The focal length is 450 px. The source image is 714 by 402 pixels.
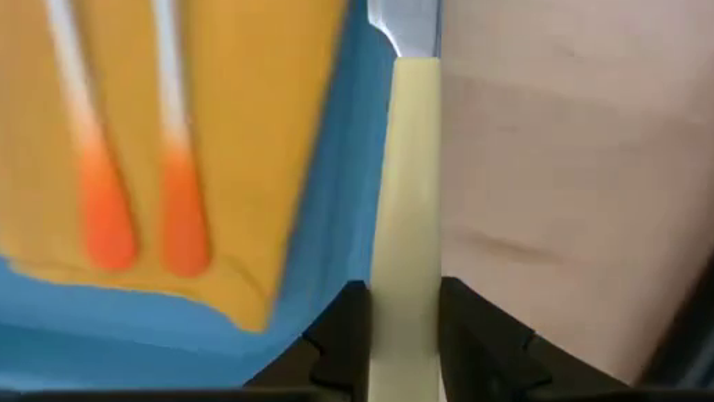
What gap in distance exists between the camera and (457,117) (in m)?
0.175

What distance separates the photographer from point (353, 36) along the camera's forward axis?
15.3 centimetres

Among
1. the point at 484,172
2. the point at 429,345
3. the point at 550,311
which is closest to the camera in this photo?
the point at 429,345

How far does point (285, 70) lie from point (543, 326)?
6.48 inches

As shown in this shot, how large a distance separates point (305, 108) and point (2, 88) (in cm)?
11.3

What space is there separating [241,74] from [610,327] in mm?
201

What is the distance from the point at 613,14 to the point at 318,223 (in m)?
0.131

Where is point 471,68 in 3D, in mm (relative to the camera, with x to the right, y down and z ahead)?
(42, -49, 168)

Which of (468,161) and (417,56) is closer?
(417,56)

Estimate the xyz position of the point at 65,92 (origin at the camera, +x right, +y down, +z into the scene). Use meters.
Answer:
(-0.106, -0.039, 0.163)

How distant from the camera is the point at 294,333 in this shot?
0.197m

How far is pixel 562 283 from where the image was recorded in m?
0.203

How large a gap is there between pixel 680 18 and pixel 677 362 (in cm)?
15.6

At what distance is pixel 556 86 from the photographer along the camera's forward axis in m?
0.170

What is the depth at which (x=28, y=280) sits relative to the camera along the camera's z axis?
0.200 metres

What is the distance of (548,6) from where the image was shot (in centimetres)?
16.0

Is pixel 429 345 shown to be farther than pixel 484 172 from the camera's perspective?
No

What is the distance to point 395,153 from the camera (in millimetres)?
97

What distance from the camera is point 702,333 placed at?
203mm

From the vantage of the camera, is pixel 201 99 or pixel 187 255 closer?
pixel 201 99

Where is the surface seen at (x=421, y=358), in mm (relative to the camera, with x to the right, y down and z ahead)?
(14, 34, 97)

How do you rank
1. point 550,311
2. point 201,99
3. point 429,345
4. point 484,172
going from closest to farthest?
point 429,345
point 201,99
point 484,172
point 550,311

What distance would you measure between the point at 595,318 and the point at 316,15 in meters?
0.183
